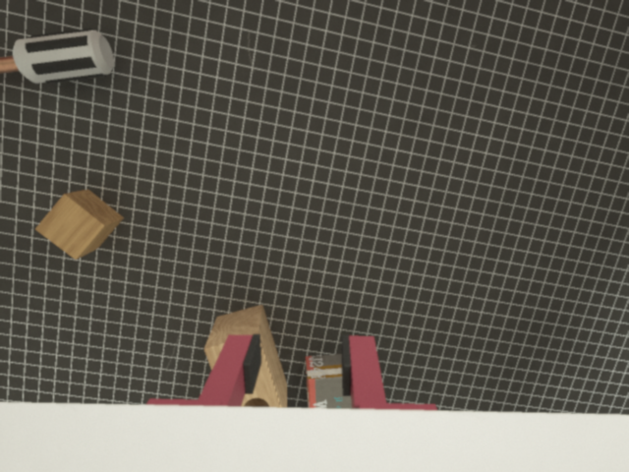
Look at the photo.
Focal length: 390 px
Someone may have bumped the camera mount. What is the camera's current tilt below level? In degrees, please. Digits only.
77
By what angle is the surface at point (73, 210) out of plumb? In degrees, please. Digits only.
90
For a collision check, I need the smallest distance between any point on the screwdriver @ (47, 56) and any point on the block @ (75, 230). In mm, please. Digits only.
66
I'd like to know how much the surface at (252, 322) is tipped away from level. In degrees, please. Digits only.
90
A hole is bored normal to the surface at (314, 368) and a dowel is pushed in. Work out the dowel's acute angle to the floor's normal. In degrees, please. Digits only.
90
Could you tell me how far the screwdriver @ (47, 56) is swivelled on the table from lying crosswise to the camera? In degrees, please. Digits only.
8
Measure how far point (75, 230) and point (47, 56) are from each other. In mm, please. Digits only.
101
